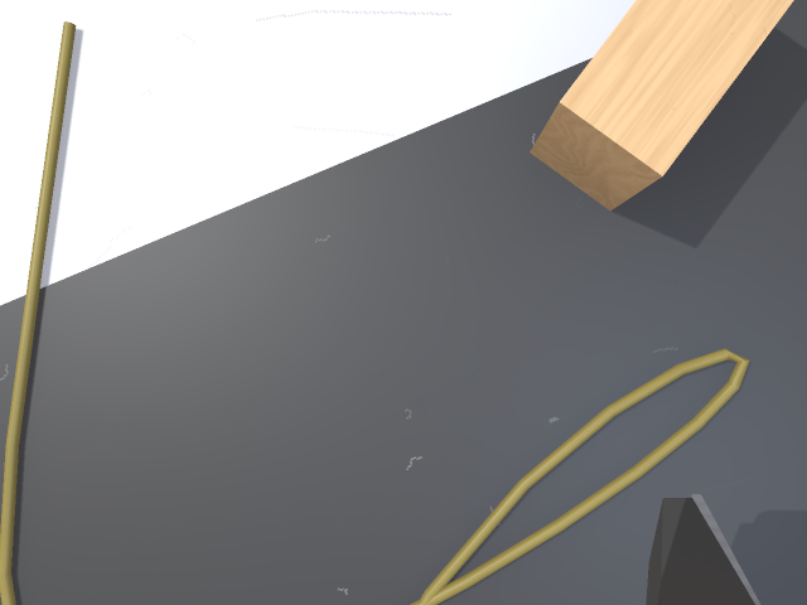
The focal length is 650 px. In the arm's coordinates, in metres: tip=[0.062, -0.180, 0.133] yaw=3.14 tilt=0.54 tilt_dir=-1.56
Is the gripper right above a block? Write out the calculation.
Block: at (651, 91)
Going straight down, the gripper lands at: (603, 438)
Error right in the picture ≈ 0.003 m
Error up in the picture ≈ 0.088 m
Picture right, in the arm's axes = (cos(yaw), sin(yaw)) = (cos(3.14), sin(3.14)) = (-1.000, 0.002)
Picture up, in the arm's axes = (-sin(yaw), cos(yaw)) = (-0.002, -1.000)
Move = error right × picture right + error up × picture up = 0.003 × (-1.000, 0.002) + 0.088 × (-0.002, -1.000) = (-0.003, -0.088) m
New position = tip + move = (0.062, -0.180) + (-0.003, -0.088) = (0.059, -0.268) m
Length of the move = √((-0.003)² + (-0.088)²) = 0.088 m
Lined up (within 0.02 m)? 0.088 ≥ 0.02, so no
